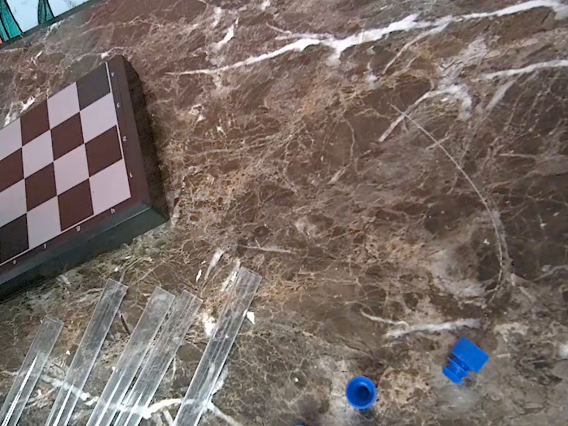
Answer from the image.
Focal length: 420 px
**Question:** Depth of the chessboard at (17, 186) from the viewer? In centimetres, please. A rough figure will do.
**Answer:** 33 cm

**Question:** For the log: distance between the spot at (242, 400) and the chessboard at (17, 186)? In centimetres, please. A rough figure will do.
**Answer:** 25 cm

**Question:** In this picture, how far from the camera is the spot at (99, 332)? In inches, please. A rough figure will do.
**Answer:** 12 in

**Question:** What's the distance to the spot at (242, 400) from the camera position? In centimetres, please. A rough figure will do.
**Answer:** 25 cm

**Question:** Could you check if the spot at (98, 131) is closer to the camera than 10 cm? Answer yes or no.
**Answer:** no

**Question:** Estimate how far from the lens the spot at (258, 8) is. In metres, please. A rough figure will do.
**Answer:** 0.36 m

